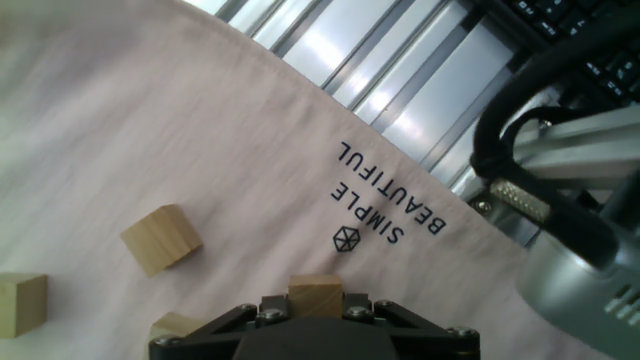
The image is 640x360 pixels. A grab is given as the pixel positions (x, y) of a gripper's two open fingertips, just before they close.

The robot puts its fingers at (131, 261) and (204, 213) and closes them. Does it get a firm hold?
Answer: Yes

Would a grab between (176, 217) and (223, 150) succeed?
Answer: No

